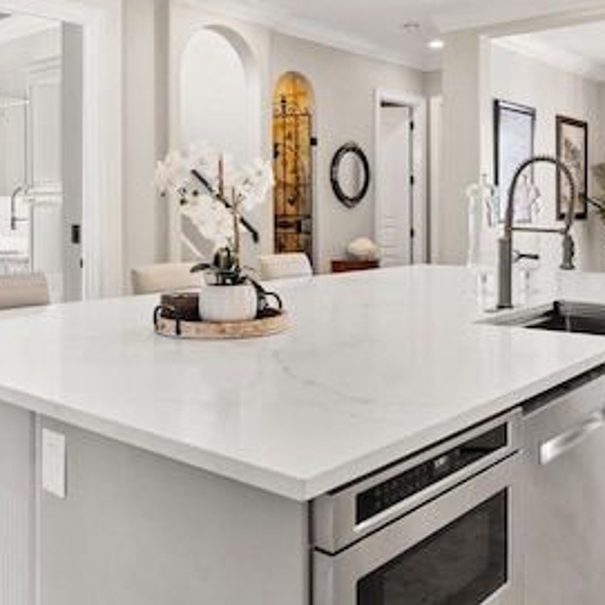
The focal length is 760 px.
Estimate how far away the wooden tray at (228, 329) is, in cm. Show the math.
Opposite edges: (153, 327), (287, 324)
True size ~ 35.3 cm
Apparent size = sqrt((287 - 153)**2 + (327 - 324)**2) = 134 px
Distance from the camera = focal length * true size / apparent size = 760 * 35.3 / 134 = 200.2 cm
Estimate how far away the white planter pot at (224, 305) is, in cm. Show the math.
Opposite edges: (198, 304), (258, 302)
True size ~ 15.9 cm
Apparent size = sqrt((258 - 198)**2 + (304 - 302)**2) = 60 px
Distance from the camera = focal length * true size / apparent size = 760 * 15.9 / 60 = 201.4 cm
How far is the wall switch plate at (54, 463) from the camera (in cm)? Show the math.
Opposite edges: (53, 429), (53, 496)
True size ~ 12.6 cm
Apparent size = 496 - 429 = 67 px
Distance from the camera = focal length * true size / apparent size = 760 * 12.6 / 67 = 142.9 cm
